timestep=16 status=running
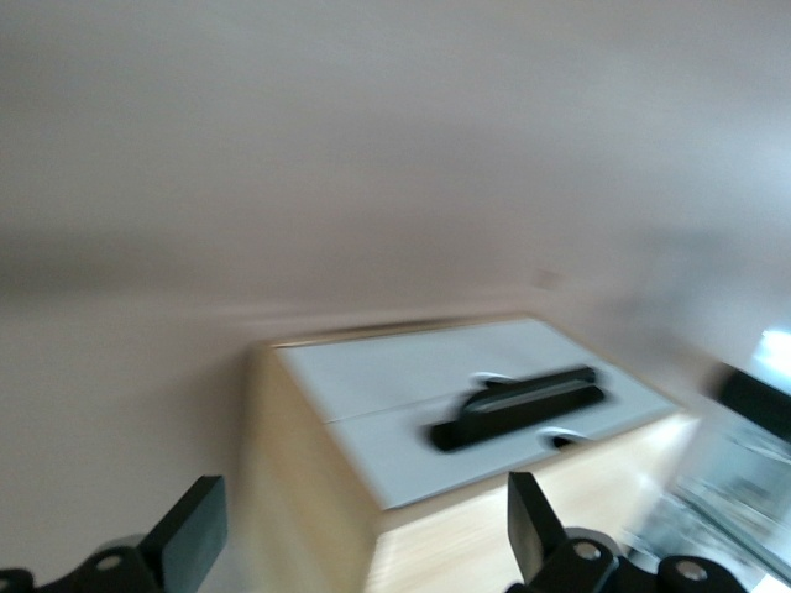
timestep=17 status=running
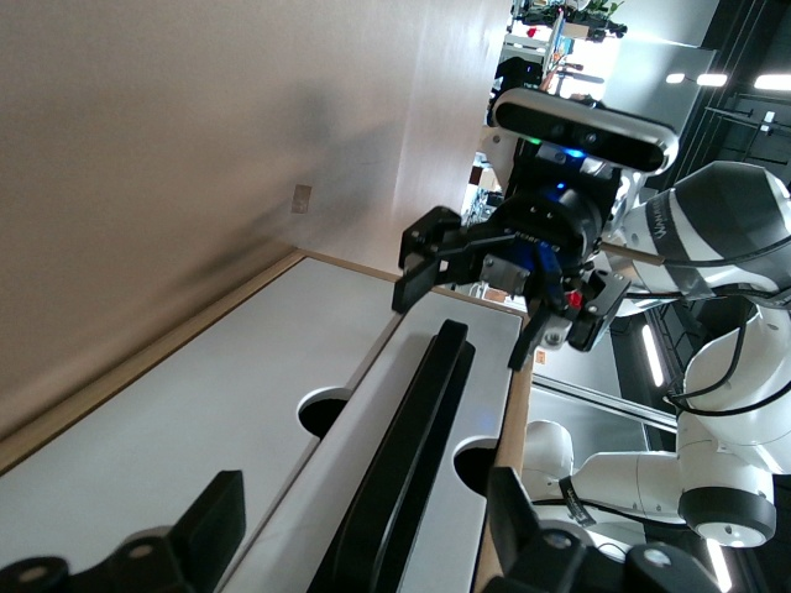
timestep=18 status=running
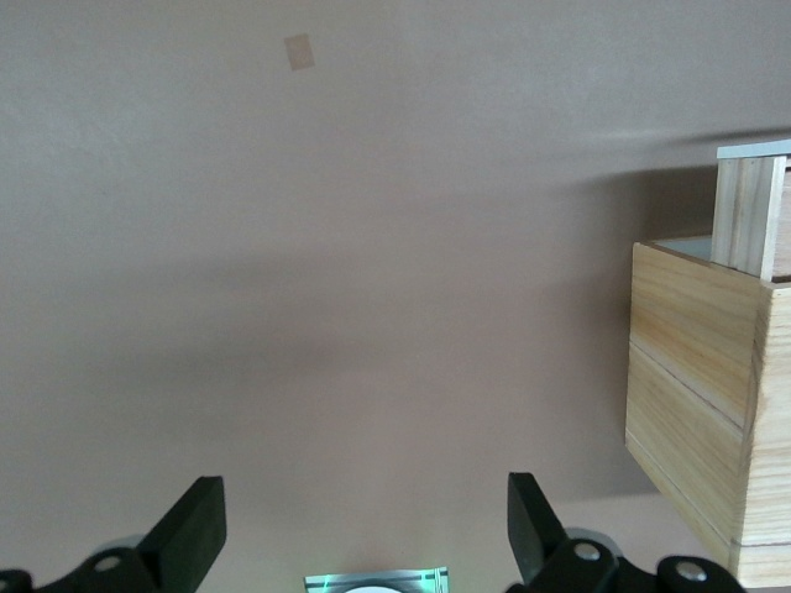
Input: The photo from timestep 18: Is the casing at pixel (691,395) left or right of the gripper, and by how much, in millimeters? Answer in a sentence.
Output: The horizontal offset in the image from the tool tip to the casing at pixel (691,395) is 270 millimetres right.
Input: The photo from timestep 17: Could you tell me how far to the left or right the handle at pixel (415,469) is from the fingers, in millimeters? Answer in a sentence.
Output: Laterally, the handle at pixel (415,469) lies away from the gripper tips by 18 millimetres right.
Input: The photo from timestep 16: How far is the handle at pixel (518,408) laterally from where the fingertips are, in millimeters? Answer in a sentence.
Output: Taken left-right from the claw, the handle at pixel (518,408) is located 98 millimetres right.
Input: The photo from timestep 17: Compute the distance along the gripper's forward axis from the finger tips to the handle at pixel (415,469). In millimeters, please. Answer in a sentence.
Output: The along-axis distance from the fingertips to the handle at pixel (415,469) works out to 45 millimetres.
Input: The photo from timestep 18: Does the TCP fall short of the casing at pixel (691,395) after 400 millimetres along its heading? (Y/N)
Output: N
